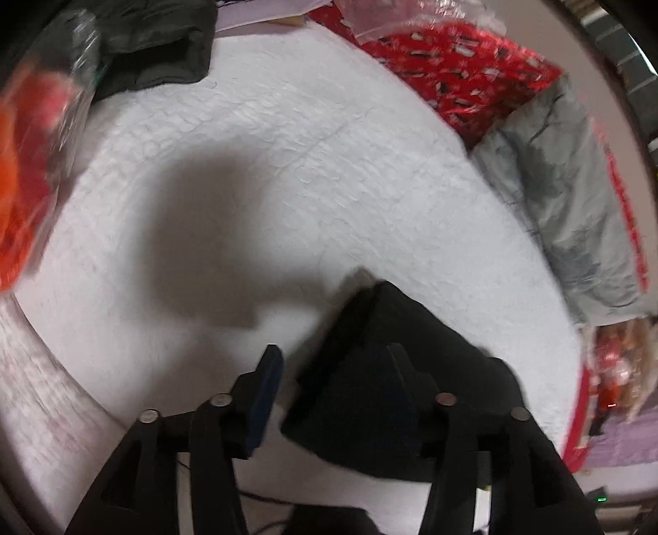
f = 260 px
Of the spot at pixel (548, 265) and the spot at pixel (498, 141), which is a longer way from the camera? the spot at pixel (548, 265)
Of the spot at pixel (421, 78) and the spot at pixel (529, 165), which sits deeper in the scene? the spot at pixel (421, 78)
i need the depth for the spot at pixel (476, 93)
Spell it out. thirty-four centimetres
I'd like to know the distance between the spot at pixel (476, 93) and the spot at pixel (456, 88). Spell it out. four centimetres
